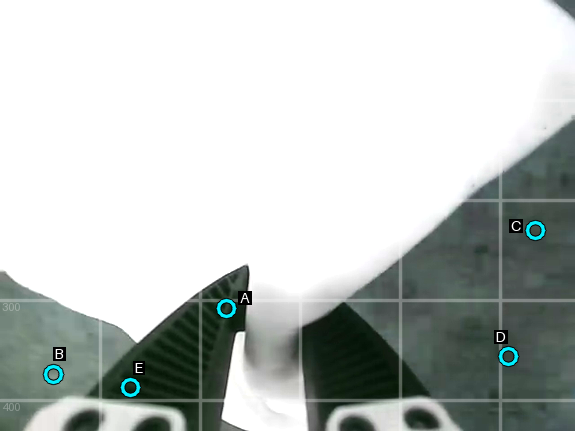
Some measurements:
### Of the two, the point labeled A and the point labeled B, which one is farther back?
the point labeled B

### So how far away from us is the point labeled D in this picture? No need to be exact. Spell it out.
one hundred eighty-eight millimetres

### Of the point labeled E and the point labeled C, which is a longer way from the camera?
the point labeled C

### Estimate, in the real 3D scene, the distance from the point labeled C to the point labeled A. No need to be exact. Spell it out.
one hundred twenty-three millimetres

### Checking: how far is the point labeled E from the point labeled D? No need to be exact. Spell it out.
one hundred seventy-two millimetres

